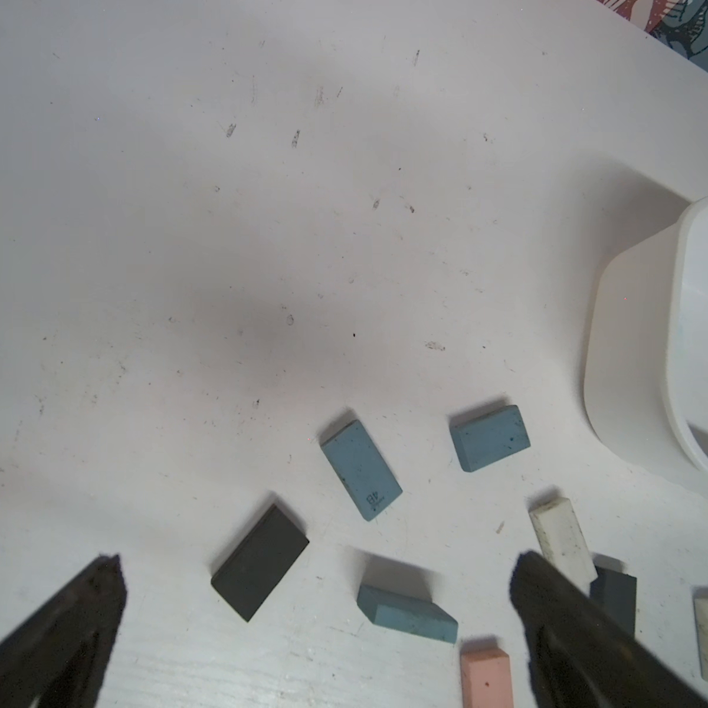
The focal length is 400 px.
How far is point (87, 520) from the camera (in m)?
0.188
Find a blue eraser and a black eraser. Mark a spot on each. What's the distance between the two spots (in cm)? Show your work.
Blue eraser: pixel (407, 612), depth ≈ 19.3 cm
Black eraser: pixel (259, 570), depth ≈ 19.3 cm
Gap in the image plane ≈ 7.4 cm
Depth gap = 19.3 - 19.3 = 0.0 cm
Distance = sqrt(gap in the image plane^2 + depth gap^2) = sqrt(7.4^2 + 0.0^2) = 7.4 cm
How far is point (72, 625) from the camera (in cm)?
7.8
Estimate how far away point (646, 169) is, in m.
0.318
